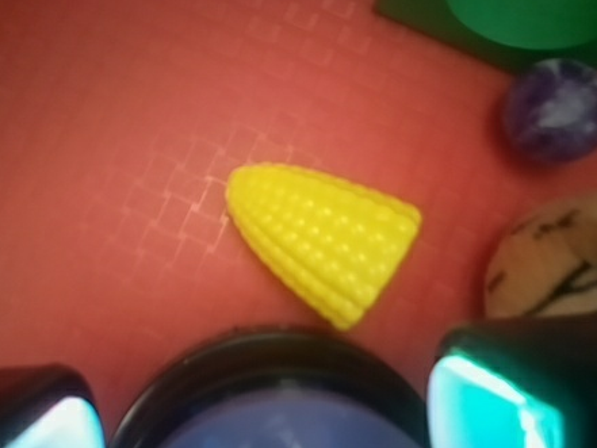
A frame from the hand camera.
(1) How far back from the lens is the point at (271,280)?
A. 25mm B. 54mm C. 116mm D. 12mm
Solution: C
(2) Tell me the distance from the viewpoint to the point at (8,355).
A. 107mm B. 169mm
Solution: A
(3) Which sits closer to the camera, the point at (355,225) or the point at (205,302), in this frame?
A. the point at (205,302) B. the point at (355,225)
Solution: B
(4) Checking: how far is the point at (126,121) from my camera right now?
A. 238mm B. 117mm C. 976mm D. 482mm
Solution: B
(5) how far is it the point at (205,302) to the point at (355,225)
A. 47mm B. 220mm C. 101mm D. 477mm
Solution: A
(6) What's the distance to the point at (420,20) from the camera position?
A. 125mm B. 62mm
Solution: A
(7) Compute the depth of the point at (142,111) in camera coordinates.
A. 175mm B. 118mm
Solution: B
